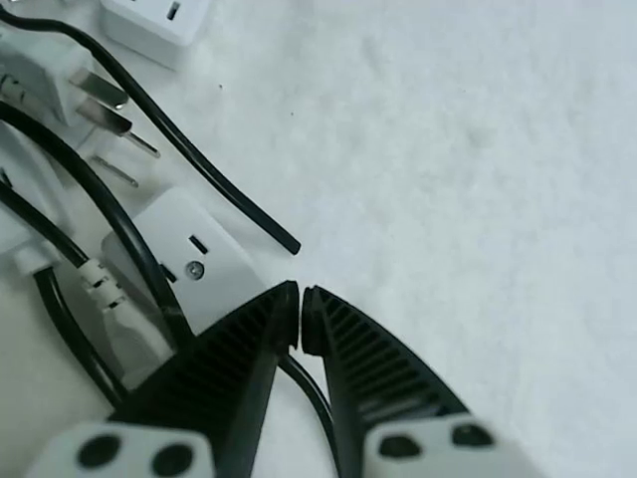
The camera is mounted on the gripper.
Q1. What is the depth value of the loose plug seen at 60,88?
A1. 122 millimetres

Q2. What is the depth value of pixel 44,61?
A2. 120 millimetres

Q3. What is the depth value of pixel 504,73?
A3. 180 millimetres

